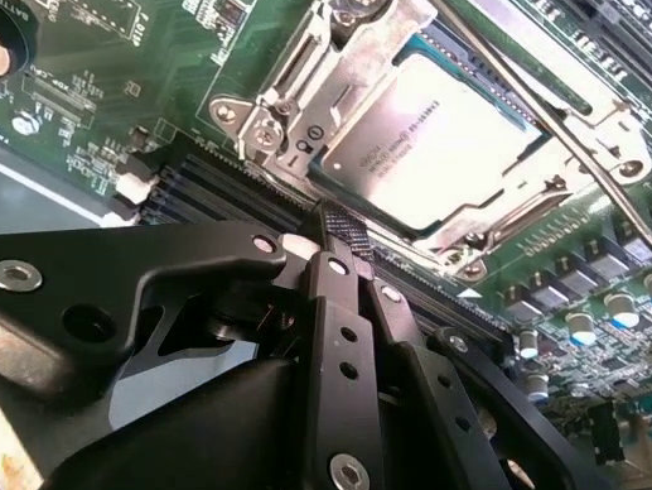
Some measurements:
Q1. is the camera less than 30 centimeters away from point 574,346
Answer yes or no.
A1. Yes

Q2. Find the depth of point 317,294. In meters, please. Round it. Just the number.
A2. 0.10

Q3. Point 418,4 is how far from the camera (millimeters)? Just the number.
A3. 106

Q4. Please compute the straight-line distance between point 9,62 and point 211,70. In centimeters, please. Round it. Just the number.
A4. 6

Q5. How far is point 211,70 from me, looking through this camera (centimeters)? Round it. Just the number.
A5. 13

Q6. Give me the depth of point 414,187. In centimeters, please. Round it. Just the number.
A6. 14

